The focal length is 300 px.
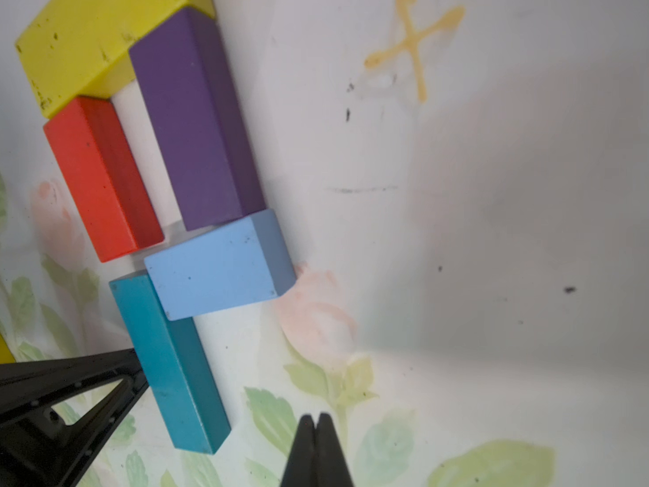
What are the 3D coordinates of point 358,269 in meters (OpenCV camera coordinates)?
(0.012, 0.009, 0.105)

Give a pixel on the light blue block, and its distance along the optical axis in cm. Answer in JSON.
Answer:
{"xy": [215, 272], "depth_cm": 11.2}

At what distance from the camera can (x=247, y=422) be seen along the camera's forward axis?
5.79 inches

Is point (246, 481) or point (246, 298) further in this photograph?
point (246, 481)

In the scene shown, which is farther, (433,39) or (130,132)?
(130,132)

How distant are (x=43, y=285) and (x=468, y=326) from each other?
245 mm

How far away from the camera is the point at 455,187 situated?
0.088 meters

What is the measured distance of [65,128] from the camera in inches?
4.76

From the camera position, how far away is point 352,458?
12.8 cm

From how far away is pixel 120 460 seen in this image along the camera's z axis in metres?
0.211

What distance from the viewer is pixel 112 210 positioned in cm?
12.3

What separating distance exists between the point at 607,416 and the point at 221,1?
0.169m

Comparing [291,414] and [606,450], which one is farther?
[291,414]

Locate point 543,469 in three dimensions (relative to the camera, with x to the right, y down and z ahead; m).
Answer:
(0.072, 0.070, 0.099)

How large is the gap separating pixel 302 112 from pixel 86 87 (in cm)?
8.7

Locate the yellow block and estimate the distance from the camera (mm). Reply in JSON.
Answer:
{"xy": [94, 37], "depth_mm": 104}

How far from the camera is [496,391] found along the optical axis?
0.322 ft

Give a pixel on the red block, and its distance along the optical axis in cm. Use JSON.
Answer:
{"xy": [94, 175], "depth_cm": 12.2}

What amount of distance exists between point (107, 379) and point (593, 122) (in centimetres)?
20.8

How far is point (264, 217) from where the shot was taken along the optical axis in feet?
0.345
